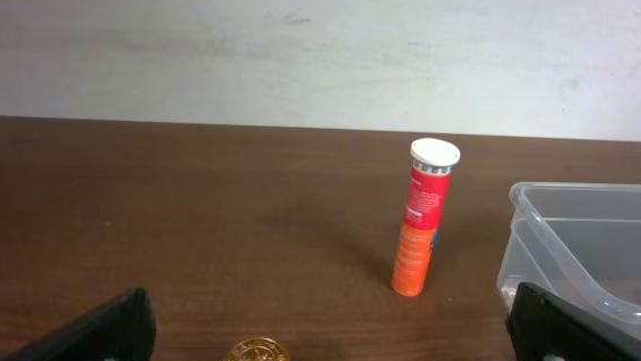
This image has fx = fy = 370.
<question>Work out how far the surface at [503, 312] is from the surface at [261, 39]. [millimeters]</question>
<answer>479 millimeters</answer>
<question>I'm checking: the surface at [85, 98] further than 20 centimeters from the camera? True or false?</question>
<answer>true</answer>
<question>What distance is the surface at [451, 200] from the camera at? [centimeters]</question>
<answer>44.9 centimeters</answer>
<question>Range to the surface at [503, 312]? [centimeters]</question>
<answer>30.5 centimeters</answer>
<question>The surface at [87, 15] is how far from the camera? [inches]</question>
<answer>21.6 inches</answer>
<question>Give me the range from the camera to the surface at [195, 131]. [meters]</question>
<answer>0.604 meters</answer>
